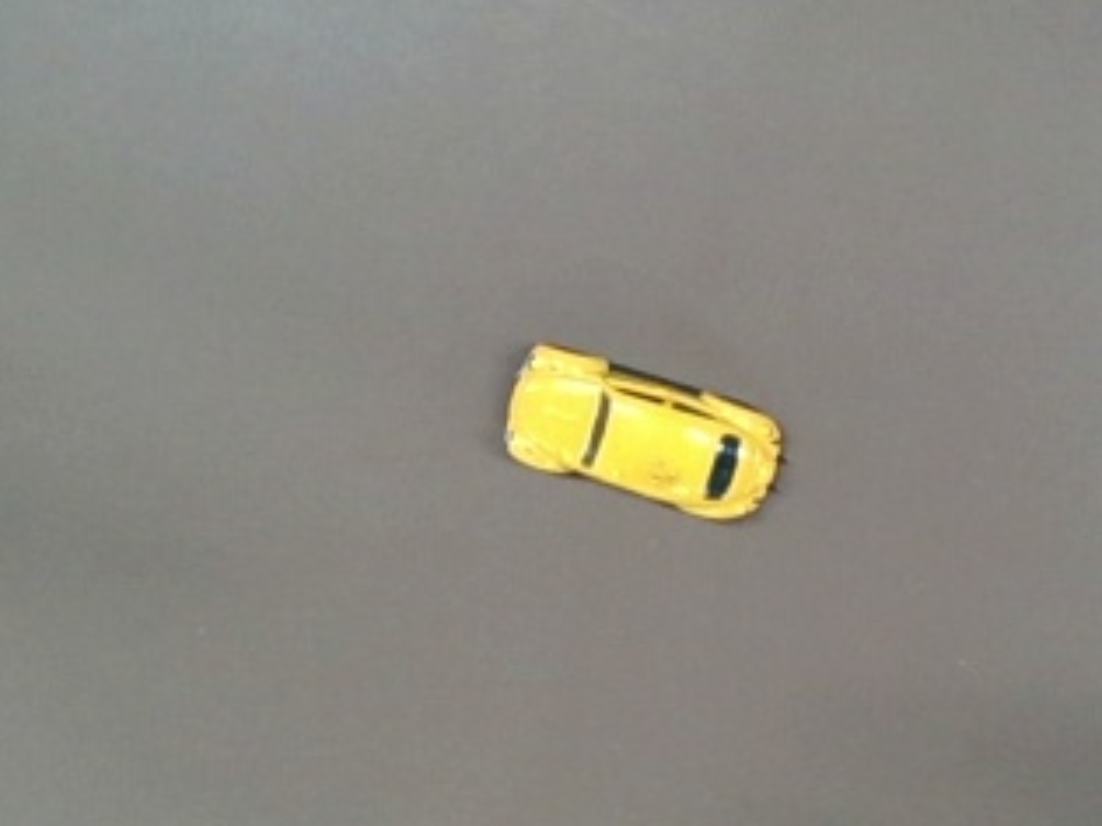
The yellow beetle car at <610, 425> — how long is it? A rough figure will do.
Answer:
about 4 in
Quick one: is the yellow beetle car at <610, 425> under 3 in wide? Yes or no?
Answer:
yes
